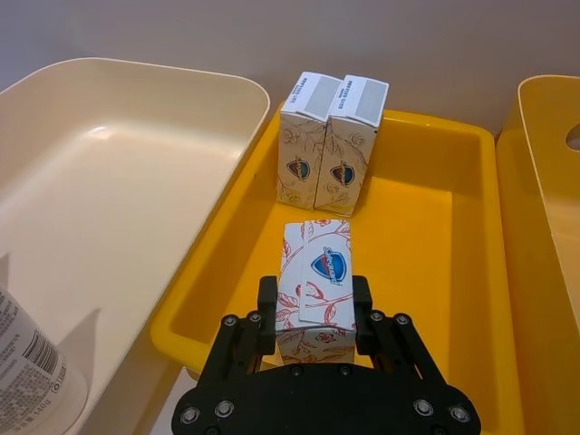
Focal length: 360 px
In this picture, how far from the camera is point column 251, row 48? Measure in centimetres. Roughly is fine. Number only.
31
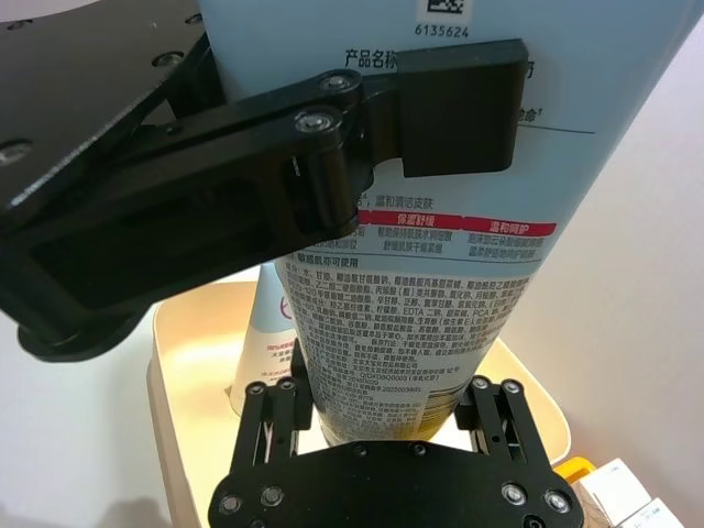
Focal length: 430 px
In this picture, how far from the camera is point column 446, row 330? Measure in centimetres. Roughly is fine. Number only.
10
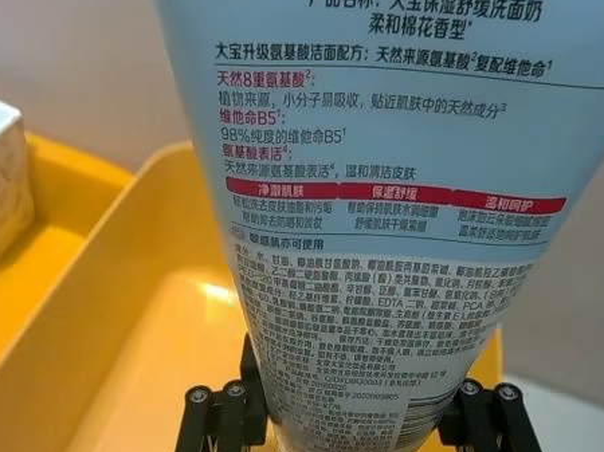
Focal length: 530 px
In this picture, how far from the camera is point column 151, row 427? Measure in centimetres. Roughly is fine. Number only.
31
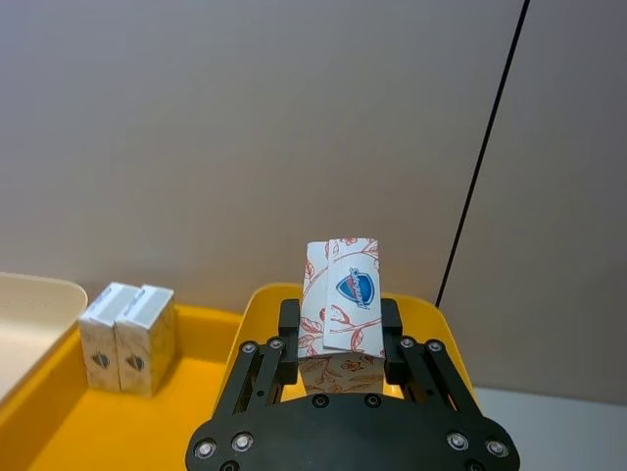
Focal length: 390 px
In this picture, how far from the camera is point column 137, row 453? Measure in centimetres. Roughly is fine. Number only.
36
